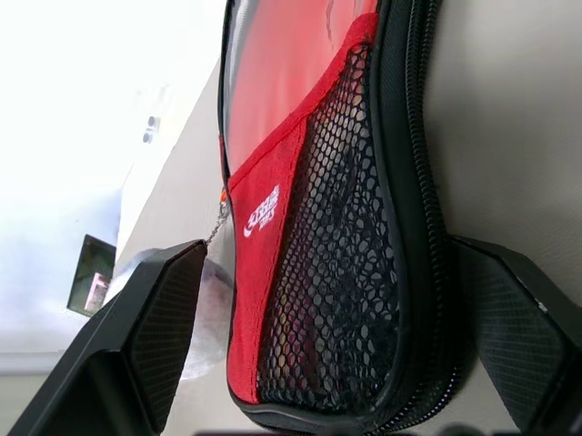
What's the z-distance of the spot at pixel (265, 353) from the camera?
=> 13.3 centimetres.
Estimate the camera's range to the spot at pixel (341, 261).
=> 10.4 centimetres.
Work out which of the case seen at (300, 235) and the spot at pixel (479, 378) is closer to the camera.
=> The spot at pixel (479, 378).
Work out whether the spot at pixel (558, 422) or the spot at pixel (478, 20) is the more distant one.
=> The spot at pixel (478, 20).
